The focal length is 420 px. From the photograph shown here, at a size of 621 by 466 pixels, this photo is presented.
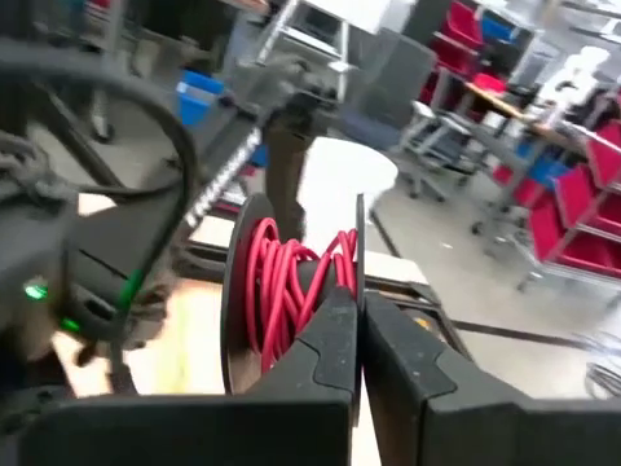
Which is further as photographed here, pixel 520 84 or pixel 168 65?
pixel 520 84

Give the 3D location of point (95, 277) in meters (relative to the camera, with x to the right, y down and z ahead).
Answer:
(-0.115, 0.024, 0.226)

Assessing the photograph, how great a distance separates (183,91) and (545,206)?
2628 millimetres

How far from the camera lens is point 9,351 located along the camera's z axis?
158 mm

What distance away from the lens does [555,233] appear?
2.882 metres

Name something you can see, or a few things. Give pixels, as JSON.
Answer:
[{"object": "reel", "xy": [285, 288]}]

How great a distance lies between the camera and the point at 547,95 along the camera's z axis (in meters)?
3.103

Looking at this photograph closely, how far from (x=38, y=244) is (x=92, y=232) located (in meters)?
0.097

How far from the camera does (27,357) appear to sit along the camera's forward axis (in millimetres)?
170

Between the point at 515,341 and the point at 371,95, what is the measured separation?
1.860 metres

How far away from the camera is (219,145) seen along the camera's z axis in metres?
0.297

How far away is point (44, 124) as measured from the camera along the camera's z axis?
1.561ft

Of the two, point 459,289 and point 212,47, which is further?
point 212,47

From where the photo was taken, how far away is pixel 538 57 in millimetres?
4193

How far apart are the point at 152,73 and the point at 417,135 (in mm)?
2141

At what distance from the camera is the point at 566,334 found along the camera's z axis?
2689 millimetres

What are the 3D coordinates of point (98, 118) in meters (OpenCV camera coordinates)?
(-1.133, -0.614, 2.260)

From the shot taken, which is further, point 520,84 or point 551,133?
point 520,84
